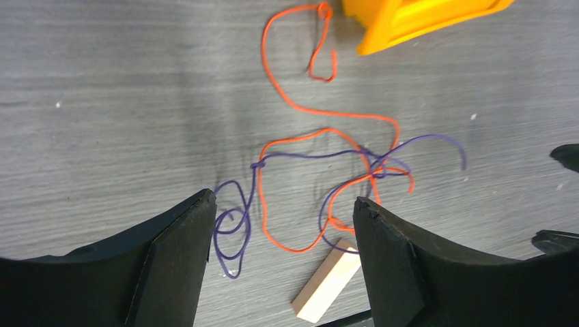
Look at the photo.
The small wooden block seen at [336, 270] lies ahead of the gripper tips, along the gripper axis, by 0.8cm.
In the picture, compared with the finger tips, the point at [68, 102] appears higher.
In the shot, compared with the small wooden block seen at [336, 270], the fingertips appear higher.
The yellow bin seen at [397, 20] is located 12.0cm from the end effector's fingertips.
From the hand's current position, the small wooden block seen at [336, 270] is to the right.
